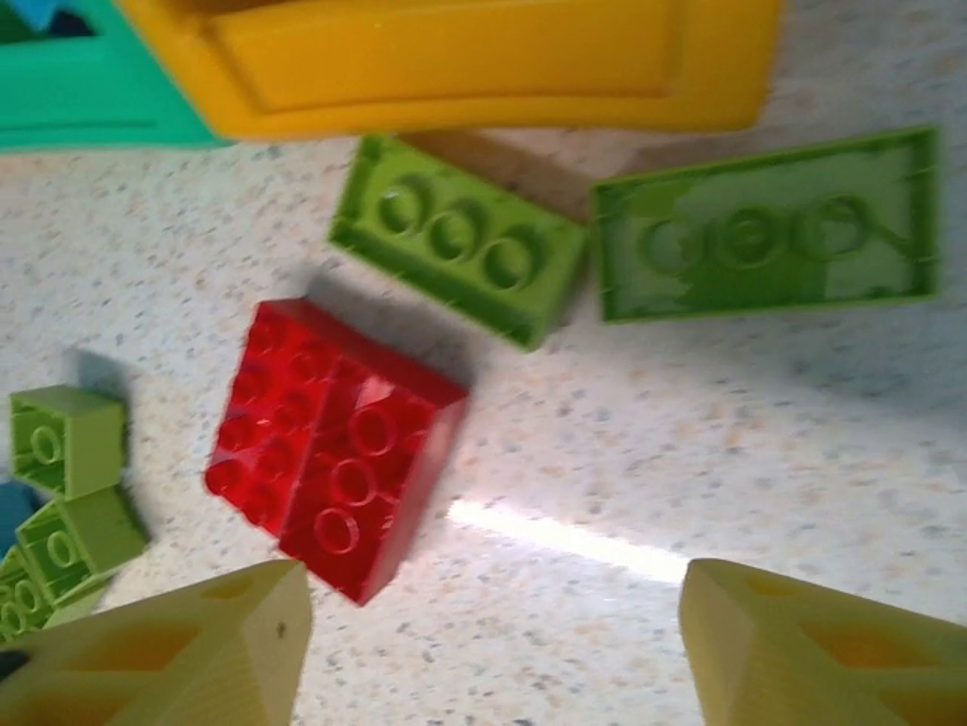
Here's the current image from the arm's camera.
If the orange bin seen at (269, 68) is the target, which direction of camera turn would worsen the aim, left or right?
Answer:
Right
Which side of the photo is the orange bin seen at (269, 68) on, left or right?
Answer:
Left
